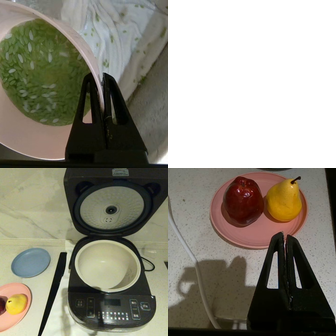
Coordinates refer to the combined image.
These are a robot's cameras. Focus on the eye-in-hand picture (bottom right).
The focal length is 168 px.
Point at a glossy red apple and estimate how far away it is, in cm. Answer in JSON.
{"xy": [242, 200], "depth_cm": 27.4}
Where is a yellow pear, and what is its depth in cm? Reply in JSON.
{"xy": [284, 200], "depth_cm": 29.2}
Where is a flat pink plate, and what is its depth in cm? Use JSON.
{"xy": [256, 233], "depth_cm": 32.8}
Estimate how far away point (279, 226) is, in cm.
33.9
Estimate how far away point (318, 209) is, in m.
0.37
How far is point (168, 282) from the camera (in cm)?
28.1
